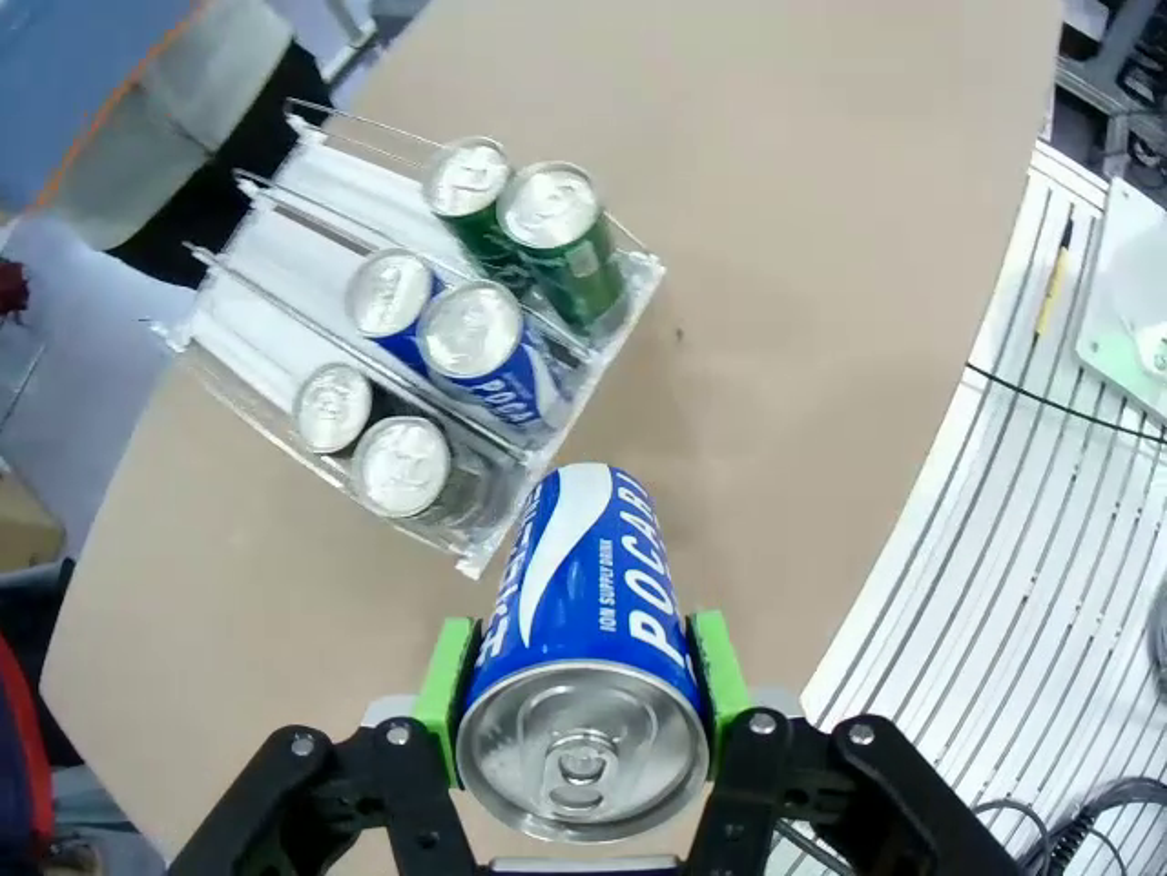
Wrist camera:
breadth of the green can at pixel (x=553, y=218) (millimetres)	47
the blue-and-white can at pixel (x=476, y=338) z distance from camera (millimetres)	312
camera-to-green can at pixel (x=553, y=218) distance (millimetres)	319
